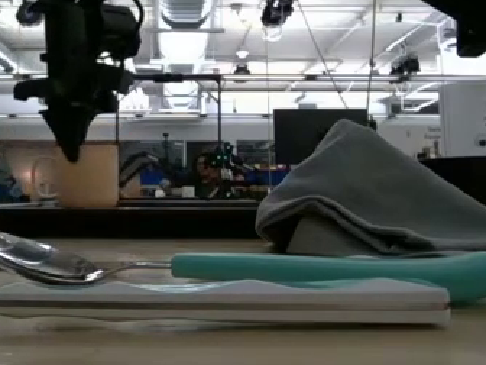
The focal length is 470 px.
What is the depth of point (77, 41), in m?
0.620
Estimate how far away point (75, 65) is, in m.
0.603
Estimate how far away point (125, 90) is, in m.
0.620
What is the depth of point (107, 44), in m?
0.662
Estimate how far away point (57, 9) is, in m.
0.613
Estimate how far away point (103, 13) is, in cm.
65.2
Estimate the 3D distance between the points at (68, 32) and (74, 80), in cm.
6.5
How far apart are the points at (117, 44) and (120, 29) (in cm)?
2.1
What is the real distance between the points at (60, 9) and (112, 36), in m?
0.081
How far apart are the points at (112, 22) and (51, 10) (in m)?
0.084
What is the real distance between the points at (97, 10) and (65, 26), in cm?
6.4
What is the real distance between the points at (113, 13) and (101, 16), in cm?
2.6
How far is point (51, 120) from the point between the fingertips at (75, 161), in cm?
6.2
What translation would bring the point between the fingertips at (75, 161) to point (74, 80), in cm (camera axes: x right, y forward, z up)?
0.5, -3.0, 10.4
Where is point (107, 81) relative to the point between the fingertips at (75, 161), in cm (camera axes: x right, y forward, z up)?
4.8, -3.9, 10.1
